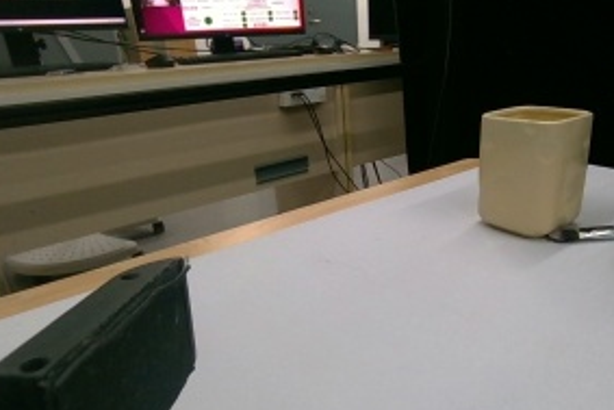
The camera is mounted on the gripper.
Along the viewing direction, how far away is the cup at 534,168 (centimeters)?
41.6 centimeters
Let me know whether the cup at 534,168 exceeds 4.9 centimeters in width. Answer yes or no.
Yes
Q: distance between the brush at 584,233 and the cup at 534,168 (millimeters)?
82 millimeters
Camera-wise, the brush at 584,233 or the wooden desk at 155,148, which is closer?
The brush
